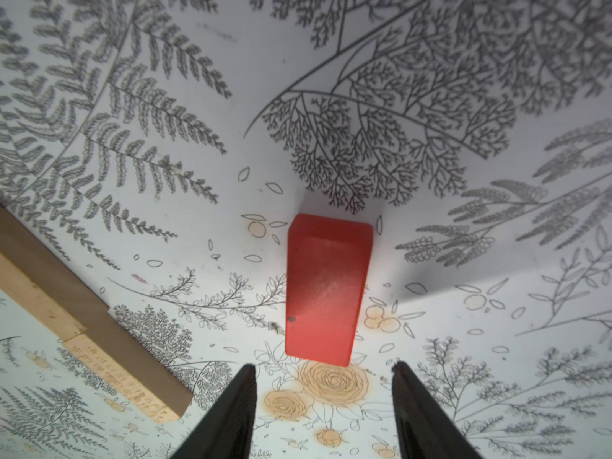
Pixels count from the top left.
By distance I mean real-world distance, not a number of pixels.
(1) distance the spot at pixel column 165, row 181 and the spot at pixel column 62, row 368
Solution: around 0.188 m
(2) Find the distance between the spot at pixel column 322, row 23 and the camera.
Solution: around 0.076 m
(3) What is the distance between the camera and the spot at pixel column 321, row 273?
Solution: around 0.093 m
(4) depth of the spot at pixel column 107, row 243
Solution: around 0.132 m
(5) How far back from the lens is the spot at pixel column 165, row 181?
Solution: around 0.110 m
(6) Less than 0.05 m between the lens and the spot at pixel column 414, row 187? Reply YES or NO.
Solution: NO
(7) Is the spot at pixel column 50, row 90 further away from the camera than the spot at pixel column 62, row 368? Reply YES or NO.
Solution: NO
